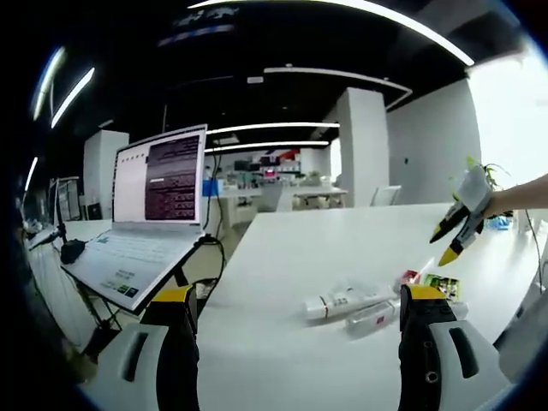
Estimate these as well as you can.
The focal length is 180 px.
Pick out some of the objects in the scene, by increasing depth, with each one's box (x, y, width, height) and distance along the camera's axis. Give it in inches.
1. white plastic tube: [305, 287, 89, 33], 10.6 in
2. red packet: [394, 270, 26, 25], 11.6 in
3. white chair: [371, 186, 31, 20], 53.0 in

